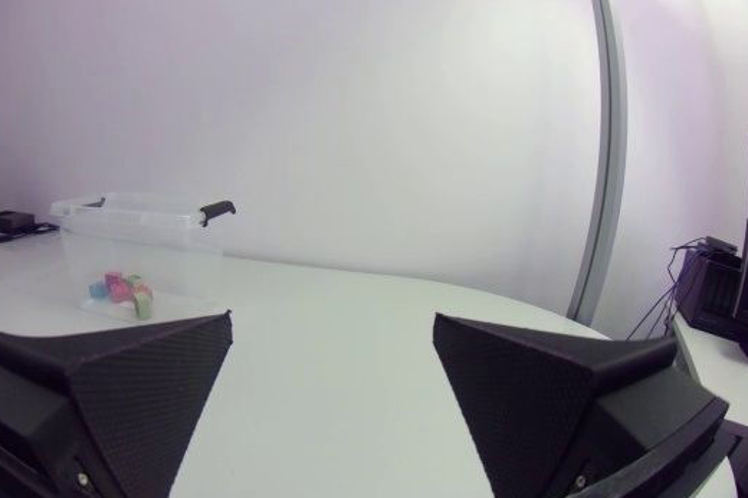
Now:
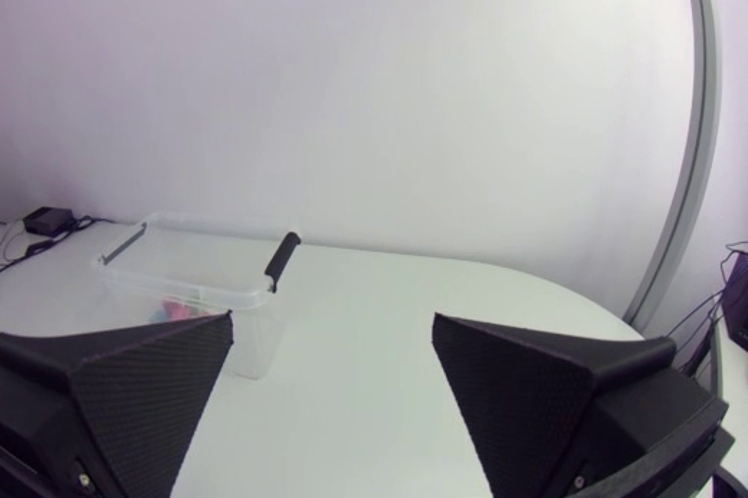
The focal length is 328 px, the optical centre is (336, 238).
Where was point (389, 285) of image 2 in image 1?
[319, 286]
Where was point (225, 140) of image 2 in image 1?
[183, 155]
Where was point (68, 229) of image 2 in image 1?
[27, 231]
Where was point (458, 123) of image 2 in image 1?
[385, 143]
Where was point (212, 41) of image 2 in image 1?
[185, 67]
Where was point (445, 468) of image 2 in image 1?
[373, 418]
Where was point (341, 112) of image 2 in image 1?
[284, 134]
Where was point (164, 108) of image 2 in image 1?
[135, 123]
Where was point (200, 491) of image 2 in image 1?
hidden
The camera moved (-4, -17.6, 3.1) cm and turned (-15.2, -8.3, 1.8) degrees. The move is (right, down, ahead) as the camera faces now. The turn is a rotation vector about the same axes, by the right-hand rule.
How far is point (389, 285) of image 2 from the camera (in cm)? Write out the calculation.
Match in image 1: (319, 286)
Lens distortion: small
Without the rotation = (319, 286) rotated by (15.2, 8.3, -1.8) degrees = (367, 198)
Disparity in y = 198 - 285 = -87 px
Pixels from centre = 198 - 238 = -40 px
Depth = (focal length · move down - pixels from centre · move ahead) / disparity = (328 · (-17.6) - (-40) · 3.1) / (-87) = (-5772.8 - (-124)) / (-87) = -5648.8 / (-87) = 64.9 cm
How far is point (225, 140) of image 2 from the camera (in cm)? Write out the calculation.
Match in image 1: (183, 155)
Lens distortion: too large to triangulate
Depth ≈ 69.2 cm
